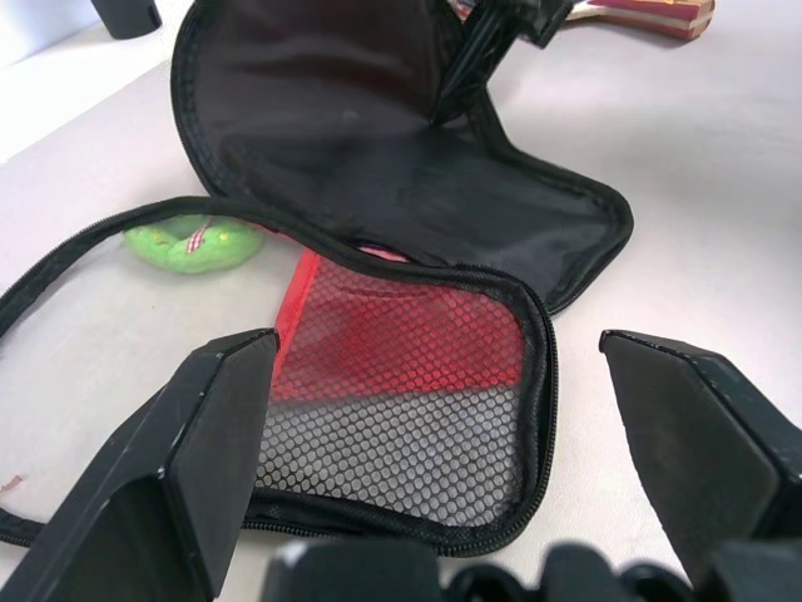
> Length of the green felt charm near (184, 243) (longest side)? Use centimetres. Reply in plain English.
Judging from the image, the green felt charm near (184, 243) is about 7.2 centimetres long.
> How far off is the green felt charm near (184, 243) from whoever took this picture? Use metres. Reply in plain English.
The camera sees the green felt charm near (184, 243) at a depth of 0.257 metres.
